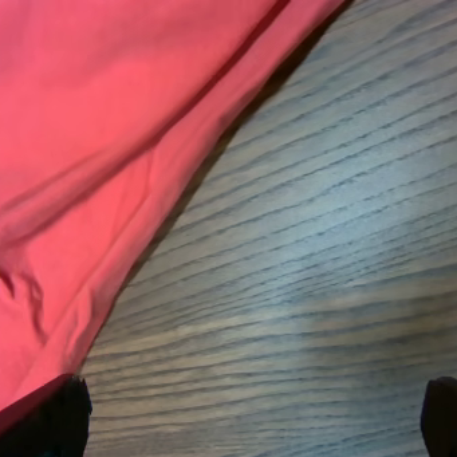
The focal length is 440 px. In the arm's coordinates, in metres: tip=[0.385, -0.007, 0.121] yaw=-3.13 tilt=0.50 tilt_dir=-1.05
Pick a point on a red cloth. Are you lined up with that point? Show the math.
Red cloth: at (31, 113)
Spot straight below the gripper: (321, 309)
Offset right in the image ≈ -0.173 m
Offset up in the image ≈ 0.110 m
Image right, in the arm's axes = (cos(yaw), sin(yaw)) = (cos(-3.13), sin(-3.13)) = (-1.000, -0.012)
Image up, in the arm's axes = (-sin(yaw), cos(yaw)) = (0.012, -1.000)
Move = offset right × image right + offset up × image up = -0.173 × (-1.000, -0.012) + 0.110 × (0.012, -1.000) = (0.174, -0.108) m
Target = tip + move = (0.385, -0.007) + (0.174, -0.108) = (0.559, -0.115) m
Distance to move = √(0.174² + (-0.108)²) = 0.205 m
Lined up (within 0.02 m)? 0.205 ≥ 0.02, so no
